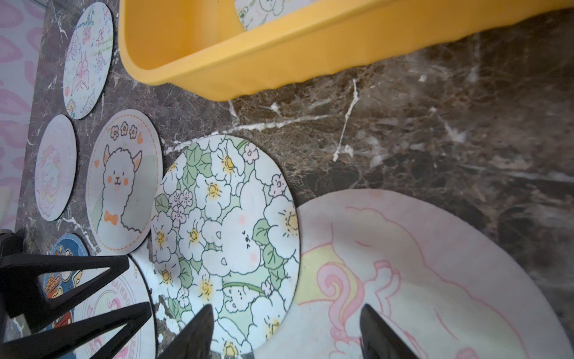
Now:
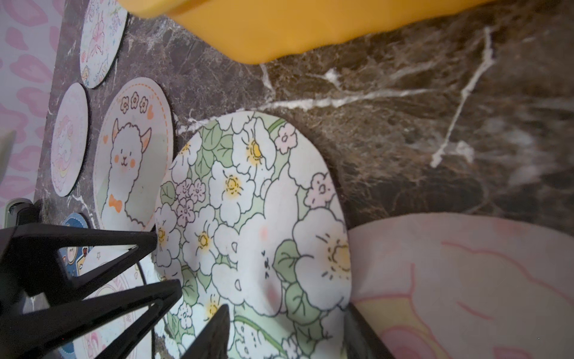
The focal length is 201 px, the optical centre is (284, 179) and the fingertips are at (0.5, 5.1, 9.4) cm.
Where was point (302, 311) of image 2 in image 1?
[273, 261]
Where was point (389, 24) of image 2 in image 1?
[299, 79]
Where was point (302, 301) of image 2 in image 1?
[273, 254]
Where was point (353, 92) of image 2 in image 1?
[288, 117]
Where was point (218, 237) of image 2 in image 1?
[204, 230]
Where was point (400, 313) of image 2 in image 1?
[327, 255]
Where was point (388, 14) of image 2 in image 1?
[296, 74]
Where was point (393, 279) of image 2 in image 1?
[322, 234]
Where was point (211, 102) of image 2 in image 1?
[192, 128]
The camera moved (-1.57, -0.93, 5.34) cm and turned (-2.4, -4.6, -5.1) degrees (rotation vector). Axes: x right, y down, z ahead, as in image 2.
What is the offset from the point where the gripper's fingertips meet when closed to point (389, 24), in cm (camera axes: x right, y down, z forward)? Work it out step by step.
Match in image 1: (299, 79)
Lens distortion: small
Without the rotation = (299, 79) rotated by (2.4, 4.6, 5.1) degrees = (325, 70)
Parallax in x = 325 - 389 = -64 px
Pixels from centre = 325 - 284 = 41 px
Depth = (focal length * move right - pixels from centre * move ahead) / parallax = (201 * (-1.57) - 41 * 5.34) / (-64) = (-315.57 - 218.94) / (-64) = -534.51 / (-64) = 8.4 cm
Right of the camera ~ 4.4 cm
Down from the camera ~ -6.0 cm
Offset = (right, down, depth) - fingertips = (4.4, -6.0, 8.4) - (0.5, 5.1, 9.4) = (3.9, -11.1, -1.0) cm
If I closed now, would that point be between the fingertips? no
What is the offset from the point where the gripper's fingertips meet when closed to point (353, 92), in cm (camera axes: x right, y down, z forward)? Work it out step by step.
Match in image 1: (288, 117)
Lens distortion: small
Without the rotation = (288, 117) rotated by (2.4, 4.6, 5.1) degrees = (310, 109)
Parallax in x = 310 - 353 = -43 px
Pixels from centre = 310 - 284 = 26 px
Depth = (focal length * move right - pixels from centre * move ahead) / parallax = (201 * (-1.57) - 26 * 5.34) / (-43) = (-315.57 - 138.84) / (-43) = -454.41 / (-43) = 10.6 cm
Right of the camera ~ 3.7 cm
Down from the camera ~ -4.3 cm
Offset = (right, down, depth) - fingertips = (3.7, -4.3, 10.6) - (0.5, 5.1, 9.4) = (3.2, -9.4, 1.2) cm
If I closed now, would that point be between the fingertips? no
